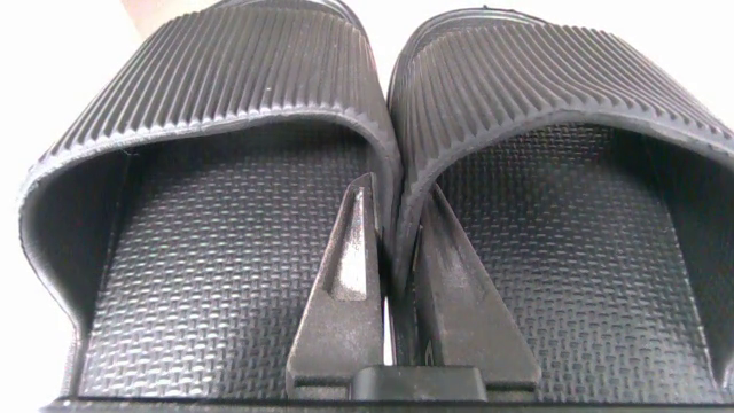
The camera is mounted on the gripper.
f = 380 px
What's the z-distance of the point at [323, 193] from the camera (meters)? 0.146 meters.
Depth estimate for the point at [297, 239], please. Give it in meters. 0.135 meters.
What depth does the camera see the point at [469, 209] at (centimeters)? 14.8 centimeters.
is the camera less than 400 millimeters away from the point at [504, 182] Yes.
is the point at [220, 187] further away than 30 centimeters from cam No.
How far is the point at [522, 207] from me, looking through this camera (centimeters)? 15.0 centimeters.
